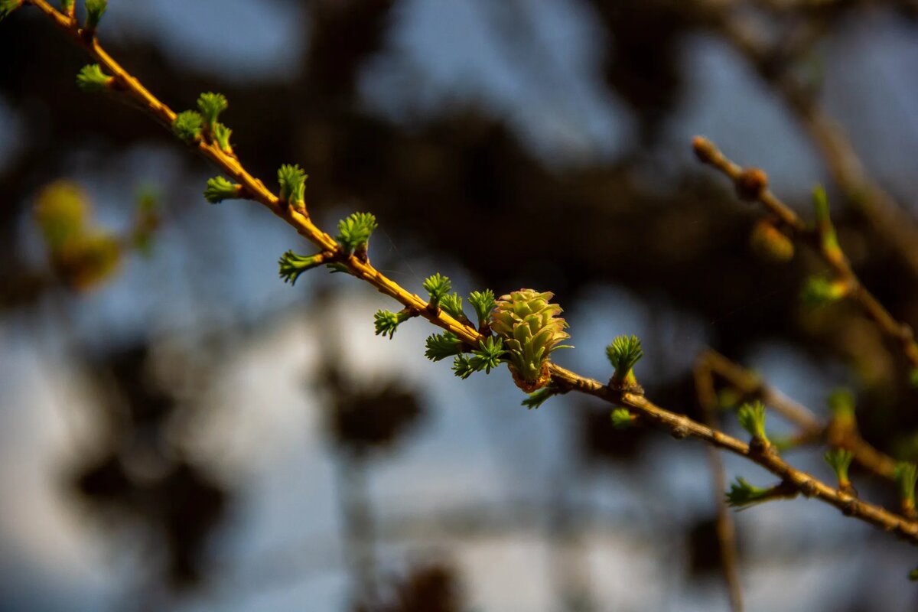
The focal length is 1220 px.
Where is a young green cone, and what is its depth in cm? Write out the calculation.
Location: (528, 334)
Edge pixels: (524, 289), (534, 390)
Size in the image = sqrt((534 - 524)^2 + (390 - 289)^2) = 101 px
Real size: about 1.7 cm
Depth = focal length * real size / size in the image = 1220 * 1.7 / 101 = 20.5 cm
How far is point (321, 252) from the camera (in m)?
0.21
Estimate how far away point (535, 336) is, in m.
0.20
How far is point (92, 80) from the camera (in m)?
0.21
